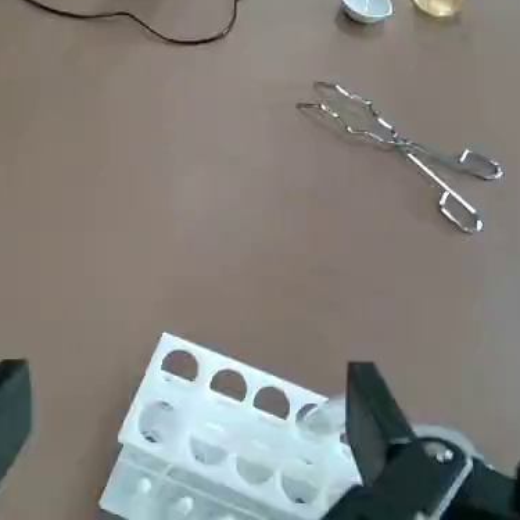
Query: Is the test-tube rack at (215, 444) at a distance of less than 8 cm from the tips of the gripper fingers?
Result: no
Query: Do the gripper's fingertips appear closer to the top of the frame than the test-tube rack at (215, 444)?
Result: yes
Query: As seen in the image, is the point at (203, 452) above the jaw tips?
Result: no
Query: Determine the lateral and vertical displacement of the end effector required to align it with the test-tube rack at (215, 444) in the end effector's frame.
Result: right: 0.3 cm / down: 11.7 cm
